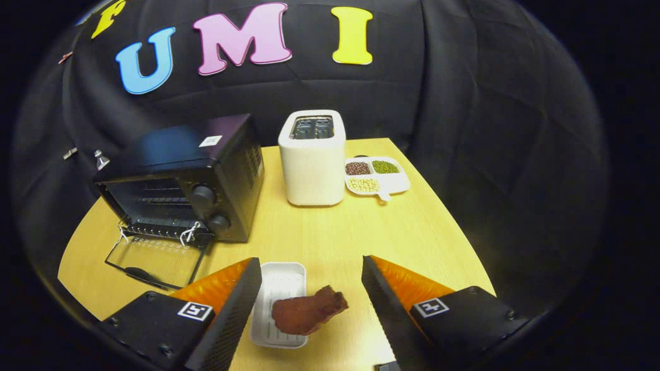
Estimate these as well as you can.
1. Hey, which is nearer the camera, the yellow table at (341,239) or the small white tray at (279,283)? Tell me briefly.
The small white tray is in front.
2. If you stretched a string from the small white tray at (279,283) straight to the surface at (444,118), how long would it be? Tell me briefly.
They're about 87.2 cm apart.
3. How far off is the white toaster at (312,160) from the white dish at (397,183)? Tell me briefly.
I get 20.8 cm.
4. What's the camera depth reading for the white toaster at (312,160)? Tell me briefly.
Close to 35.2 cm.
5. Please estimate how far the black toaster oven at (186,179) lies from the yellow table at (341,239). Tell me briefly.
About 26.9 cm apart.
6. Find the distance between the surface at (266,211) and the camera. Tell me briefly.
Close to 40.9 cm.
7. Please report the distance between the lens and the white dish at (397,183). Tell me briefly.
Looks like 44.4 cm.
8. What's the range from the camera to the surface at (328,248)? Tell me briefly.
Maybe 33.2 cm.
